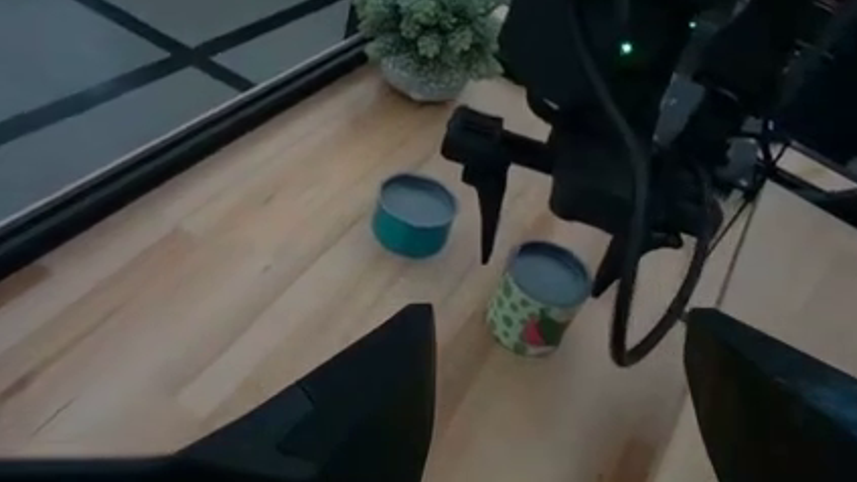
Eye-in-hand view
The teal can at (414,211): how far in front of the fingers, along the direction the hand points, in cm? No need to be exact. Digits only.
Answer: 39
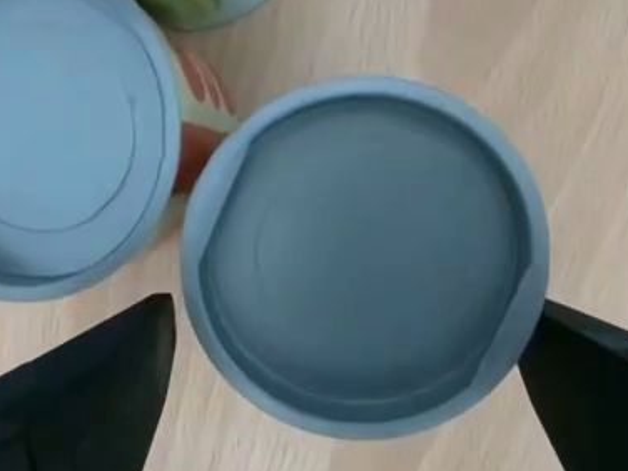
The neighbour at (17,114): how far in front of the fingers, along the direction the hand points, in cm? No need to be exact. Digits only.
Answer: 1
